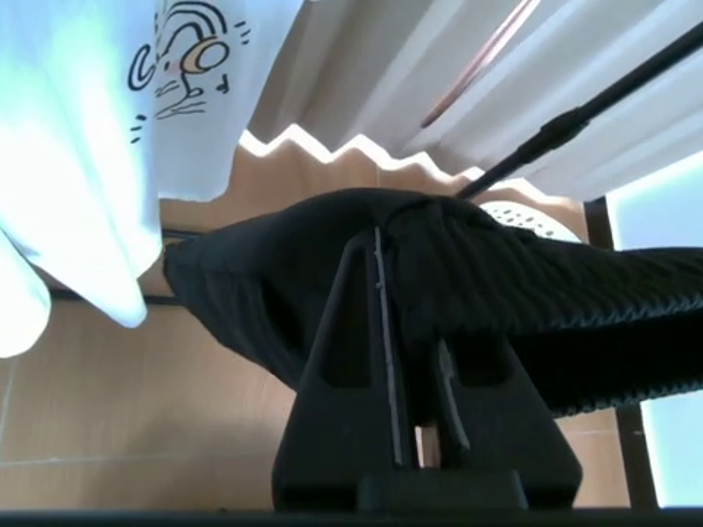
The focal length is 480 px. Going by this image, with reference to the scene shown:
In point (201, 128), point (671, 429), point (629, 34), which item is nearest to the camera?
point (201, 128)

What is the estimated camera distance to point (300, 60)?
0.931m

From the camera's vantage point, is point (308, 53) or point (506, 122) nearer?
point (308, 53)

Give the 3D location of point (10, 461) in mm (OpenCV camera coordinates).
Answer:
(-653, 381, 924)

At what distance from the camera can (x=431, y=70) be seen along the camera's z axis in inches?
40.95

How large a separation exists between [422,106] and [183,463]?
977 mm

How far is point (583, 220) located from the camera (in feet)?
5.581

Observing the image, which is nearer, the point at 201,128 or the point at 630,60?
the point at 201,128

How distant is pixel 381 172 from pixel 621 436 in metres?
1.136

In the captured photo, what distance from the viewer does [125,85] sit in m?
0.346

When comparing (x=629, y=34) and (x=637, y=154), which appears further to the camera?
(x=637, y=154)

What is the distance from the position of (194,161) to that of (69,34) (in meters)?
0.418

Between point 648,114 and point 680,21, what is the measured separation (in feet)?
1.016

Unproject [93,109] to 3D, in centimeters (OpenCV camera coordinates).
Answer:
(-17.7, -10.6, 33.1)

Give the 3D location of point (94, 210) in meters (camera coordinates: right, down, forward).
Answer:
(-0.219, -0.046, 0.411)

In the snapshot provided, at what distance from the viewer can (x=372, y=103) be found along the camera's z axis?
1134 millimetres

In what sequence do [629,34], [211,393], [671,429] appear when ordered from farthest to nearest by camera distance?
[671,429]
[211,393]
[629,34]

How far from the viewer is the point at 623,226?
5.187ft

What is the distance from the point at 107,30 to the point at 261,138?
3.098 feet

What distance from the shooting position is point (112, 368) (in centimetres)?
103.5

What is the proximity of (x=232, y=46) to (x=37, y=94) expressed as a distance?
0.827 feet

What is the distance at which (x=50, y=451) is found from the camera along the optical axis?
953mm

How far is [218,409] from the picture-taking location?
1092 mm
